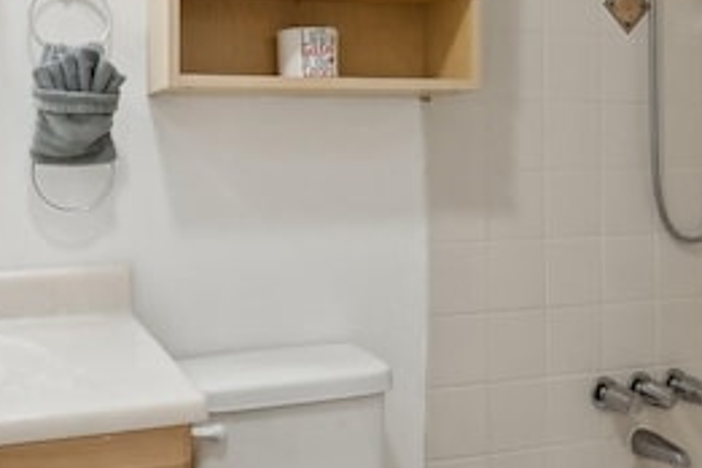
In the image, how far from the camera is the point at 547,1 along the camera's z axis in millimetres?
1849

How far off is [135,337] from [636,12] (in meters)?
1.39

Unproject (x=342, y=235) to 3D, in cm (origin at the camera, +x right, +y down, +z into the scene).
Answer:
(-3, 0, 168)

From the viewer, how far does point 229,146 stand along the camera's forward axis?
1575mm

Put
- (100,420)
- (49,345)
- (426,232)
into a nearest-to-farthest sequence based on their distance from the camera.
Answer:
(100,420) → (49,345) → (426,232)

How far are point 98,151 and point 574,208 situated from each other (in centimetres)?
108

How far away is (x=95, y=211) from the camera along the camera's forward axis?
147 centimetres

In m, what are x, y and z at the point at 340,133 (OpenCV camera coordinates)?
(-0.03, -0.21, 1.67)

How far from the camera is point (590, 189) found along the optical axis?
1.92 meters

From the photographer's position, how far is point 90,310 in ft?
4.72

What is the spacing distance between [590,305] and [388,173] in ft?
1.94

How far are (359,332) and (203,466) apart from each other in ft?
1.65

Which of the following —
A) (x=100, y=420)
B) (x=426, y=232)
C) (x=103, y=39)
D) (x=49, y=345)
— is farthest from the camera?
(x=426, y=232)

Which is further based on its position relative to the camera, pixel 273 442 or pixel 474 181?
pixel 474 181

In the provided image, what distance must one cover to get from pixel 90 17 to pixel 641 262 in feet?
4.47

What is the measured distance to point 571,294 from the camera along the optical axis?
191cm

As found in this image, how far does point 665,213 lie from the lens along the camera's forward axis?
6.51ft

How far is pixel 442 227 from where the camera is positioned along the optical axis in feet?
5.78

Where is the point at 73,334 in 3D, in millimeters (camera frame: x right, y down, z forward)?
(-470, 170, 1290)

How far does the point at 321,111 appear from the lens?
1648 millimetres

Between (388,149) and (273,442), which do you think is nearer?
(273,442)

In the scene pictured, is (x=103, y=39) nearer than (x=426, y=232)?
Yes

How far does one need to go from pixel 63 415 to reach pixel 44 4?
857 mm
